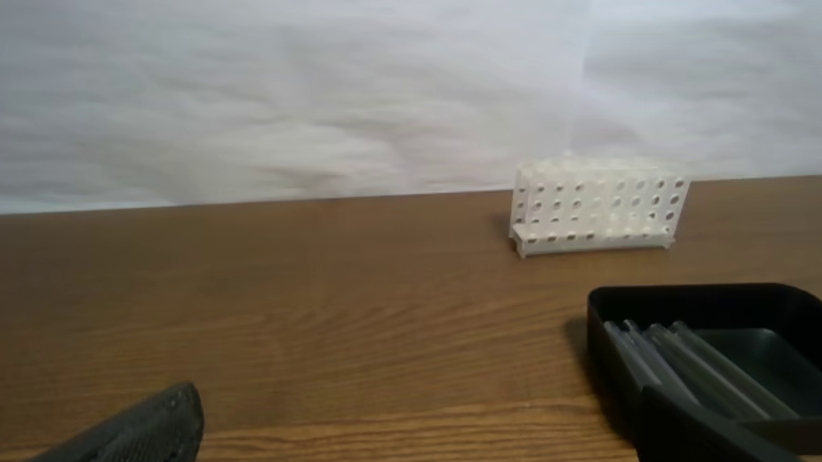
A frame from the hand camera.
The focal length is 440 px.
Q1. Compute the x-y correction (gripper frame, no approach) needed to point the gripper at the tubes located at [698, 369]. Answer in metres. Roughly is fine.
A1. 0.20 m right, then 0.16 m down

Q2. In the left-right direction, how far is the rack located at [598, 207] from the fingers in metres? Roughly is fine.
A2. 0.17 m right

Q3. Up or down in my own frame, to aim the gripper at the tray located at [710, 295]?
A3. Down

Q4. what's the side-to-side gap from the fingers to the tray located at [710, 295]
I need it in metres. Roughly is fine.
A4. 0.23 m right

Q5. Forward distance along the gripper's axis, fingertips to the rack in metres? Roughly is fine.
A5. Approx. 0.38 m

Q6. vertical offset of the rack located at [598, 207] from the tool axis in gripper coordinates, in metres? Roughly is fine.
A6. 0.10 m down

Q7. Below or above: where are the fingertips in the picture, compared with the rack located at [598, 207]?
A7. Below

